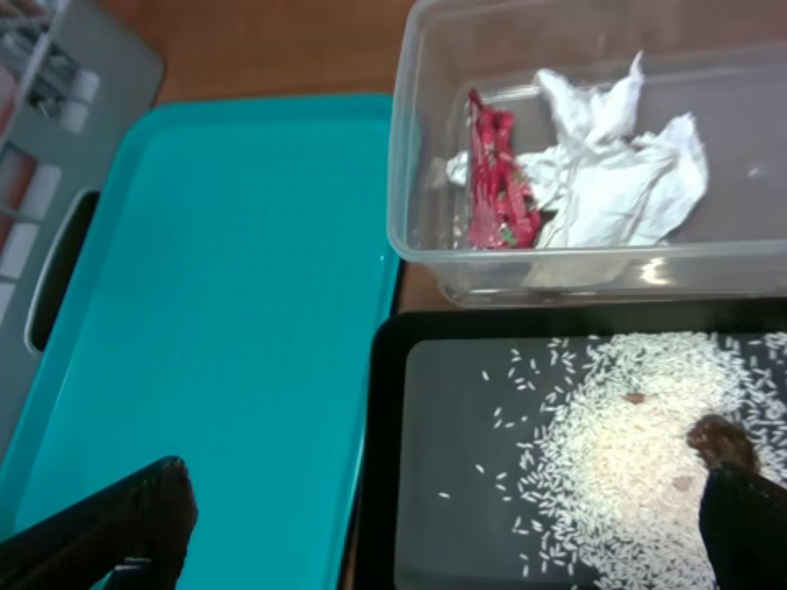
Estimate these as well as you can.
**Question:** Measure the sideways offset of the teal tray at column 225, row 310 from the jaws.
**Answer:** 17.9 cm left.

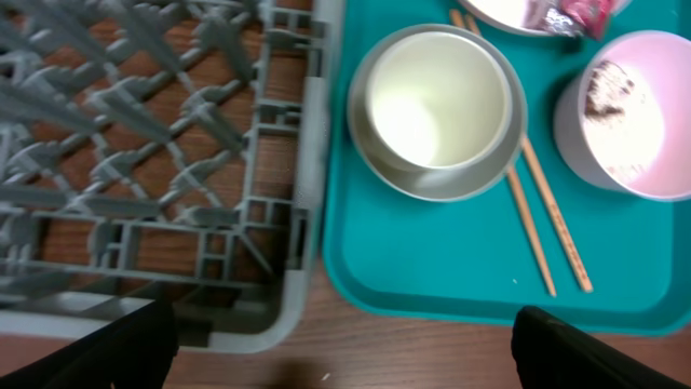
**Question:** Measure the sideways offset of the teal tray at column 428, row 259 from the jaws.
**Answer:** 6.3 cm right.

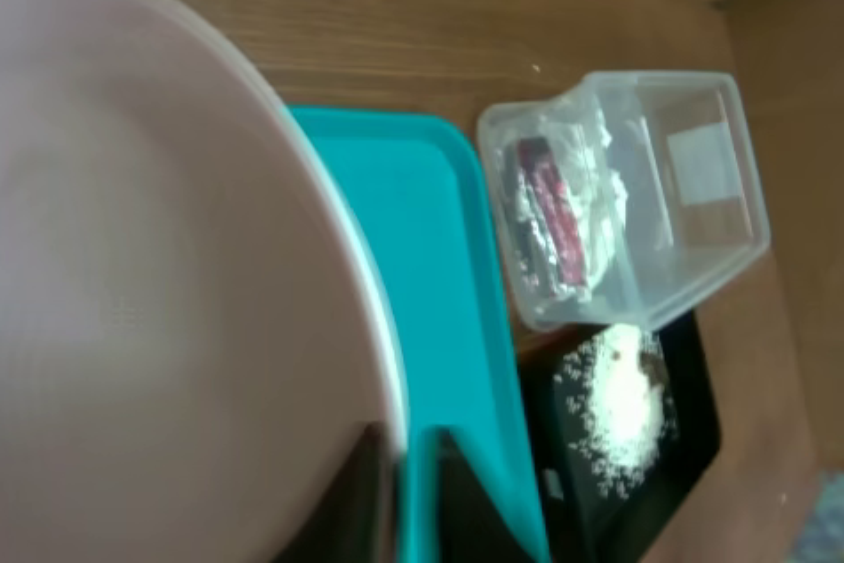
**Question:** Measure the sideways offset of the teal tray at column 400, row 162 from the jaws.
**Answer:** 0.6 cm left.

